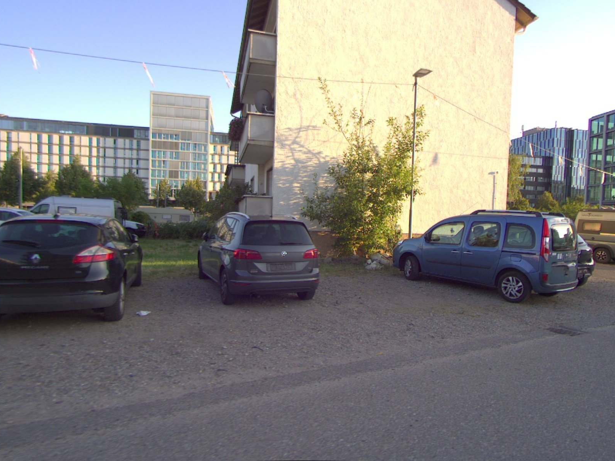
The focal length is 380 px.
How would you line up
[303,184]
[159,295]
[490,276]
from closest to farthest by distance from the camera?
[159,295] < [490,276] < [303,184]

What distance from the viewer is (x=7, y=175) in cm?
6947

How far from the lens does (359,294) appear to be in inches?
302

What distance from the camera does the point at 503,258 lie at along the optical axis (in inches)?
315

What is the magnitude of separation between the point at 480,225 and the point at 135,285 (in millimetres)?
7776

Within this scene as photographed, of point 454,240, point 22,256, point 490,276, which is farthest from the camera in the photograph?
point 454,240

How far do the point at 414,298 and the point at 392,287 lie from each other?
110 centimetres

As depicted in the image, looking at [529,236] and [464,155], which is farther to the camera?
[464,155]

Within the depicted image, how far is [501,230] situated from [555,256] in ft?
3.62

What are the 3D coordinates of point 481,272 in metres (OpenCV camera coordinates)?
(3.87, 0.89, 8.42)

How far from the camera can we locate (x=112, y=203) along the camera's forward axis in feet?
71.7

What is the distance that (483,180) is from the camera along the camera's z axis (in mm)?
15569

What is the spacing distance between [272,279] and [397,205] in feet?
22.9

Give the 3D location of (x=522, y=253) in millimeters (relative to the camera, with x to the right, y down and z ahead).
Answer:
(4370, 445, 7705)

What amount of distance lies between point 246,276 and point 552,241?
6087 mm

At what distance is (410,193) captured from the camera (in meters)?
12.8

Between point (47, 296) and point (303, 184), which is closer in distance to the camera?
point (47, 296)

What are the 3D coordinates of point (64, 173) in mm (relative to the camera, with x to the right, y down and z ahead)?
(-46475, -10449, 72140)

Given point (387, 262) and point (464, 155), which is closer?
point (387, 262)

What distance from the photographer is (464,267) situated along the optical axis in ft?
28.5

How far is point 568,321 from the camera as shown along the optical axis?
6.46 meters

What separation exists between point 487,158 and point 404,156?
12.6 feet

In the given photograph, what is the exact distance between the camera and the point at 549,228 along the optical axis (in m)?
7.69
